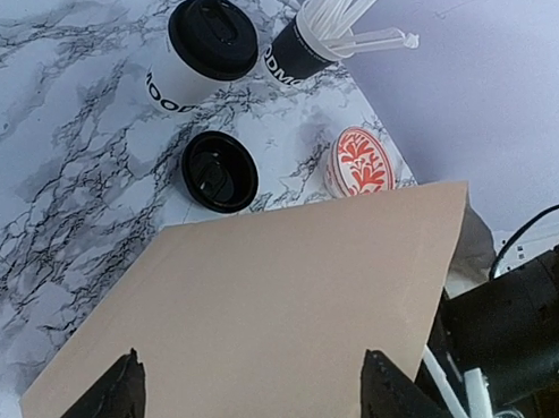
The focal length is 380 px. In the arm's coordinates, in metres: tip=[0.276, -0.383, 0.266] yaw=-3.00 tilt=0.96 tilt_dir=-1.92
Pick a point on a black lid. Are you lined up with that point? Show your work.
Black lid: pixel (212, 34)
Going straight down, the gripper lands at: (98, 335)
Error right in the image ≈ 0.052 m
Error up in the image ≈ 0.241 m
Image right, in the arm's axes = (cos(yaw), sin(yaw)) = (cos(-3.00), sin(-3.00)) = (-0.990, -0.141)
Image up, in the arm's axes = (-sin(yaw), cos(yaw)) = (0.141, -0.990)
Move = error right × image right + error up × image up = 0.052 × (-0.990, -0.141) + 0.241 × (0.141, -0.990) = (-0.017, -0.246) m
Target = tip + move = (0.276, -0.383) + (-0.017, -0.246) = (0.259, -0.629) m
Length of the move = √((-0.017)² + (-0.246)²) = 0.247 m
Lined up (within 0.02 m)? 0.247 ≥ 0.02, so no
